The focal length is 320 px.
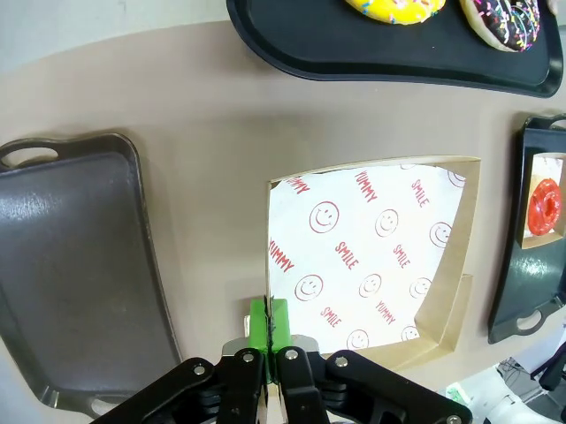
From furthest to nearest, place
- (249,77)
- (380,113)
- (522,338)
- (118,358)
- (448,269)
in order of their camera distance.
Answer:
1. (522,338)
2. (118,358)
3. (380,113)
4. (249,77)
5. (448,269)

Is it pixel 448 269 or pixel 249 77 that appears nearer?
pixel 448 269

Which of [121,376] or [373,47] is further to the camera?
[121,376]

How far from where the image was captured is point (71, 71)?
10.38 inches

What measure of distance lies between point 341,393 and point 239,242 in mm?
264

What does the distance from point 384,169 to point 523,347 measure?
0.679 metres

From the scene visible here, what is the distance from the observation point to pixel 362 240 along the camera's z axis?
17.4 centimetres

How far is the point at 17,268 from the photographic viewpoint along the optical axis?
0.309 meters

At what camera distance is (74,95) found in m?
0.272

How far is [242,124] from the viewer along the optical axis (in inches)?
12.31

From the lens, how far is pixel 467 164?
17.7cm

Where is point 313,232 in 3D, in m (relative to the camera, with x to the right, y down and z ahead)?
(0.016, 0.009, 0.164)

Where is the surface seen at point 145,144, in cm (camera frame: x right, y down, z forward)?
(-14.0, -7.3, 30.2)

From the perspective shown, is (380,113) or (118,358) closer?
(380,113)

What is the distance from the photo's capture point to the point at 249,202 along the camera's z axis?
1.105 ft

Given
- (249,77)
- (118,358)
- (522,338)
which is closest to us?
(249,77)

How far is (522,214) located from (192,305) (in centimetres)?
46.3

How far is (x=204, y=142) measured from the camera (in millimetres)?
311

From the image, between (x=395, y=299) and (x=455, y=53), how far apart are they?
31.8cm

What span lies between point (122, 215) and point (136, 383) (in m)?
0.250

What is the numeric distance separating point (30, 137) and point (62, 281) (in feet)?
0.581

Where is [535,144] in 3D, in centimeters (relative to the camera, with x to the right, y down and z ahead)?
(38.9, -11.0, 37.2)

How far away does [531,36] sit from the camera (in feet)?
0.903
